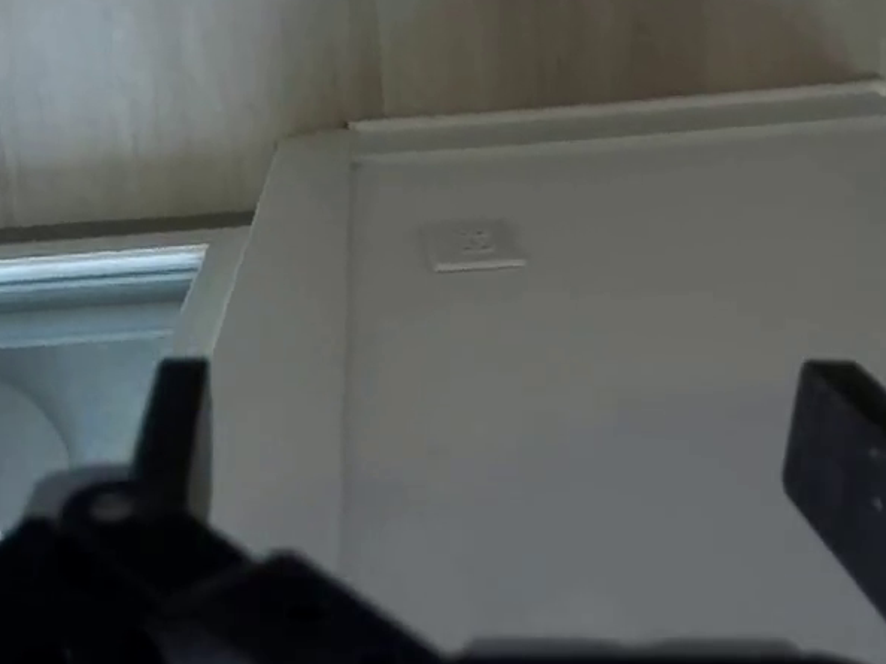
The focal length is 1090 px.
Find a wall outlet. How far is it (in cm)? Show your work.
Position in the image: (473, 245)
Edge pixels: (423, 248), (517, 242)
Size in the image = sqrt((517 - 423)**2 + (248 - 242)**2) = 94 px
True size ~ 7.2 cm
Distance from the camera = focal length * true size / size in the image = 1090 * 7.2 / 94 = 83.5 cm
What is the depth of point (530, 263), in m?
0.792
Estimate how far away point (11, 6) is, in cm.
123.4
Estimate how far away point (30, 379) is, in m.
1.367
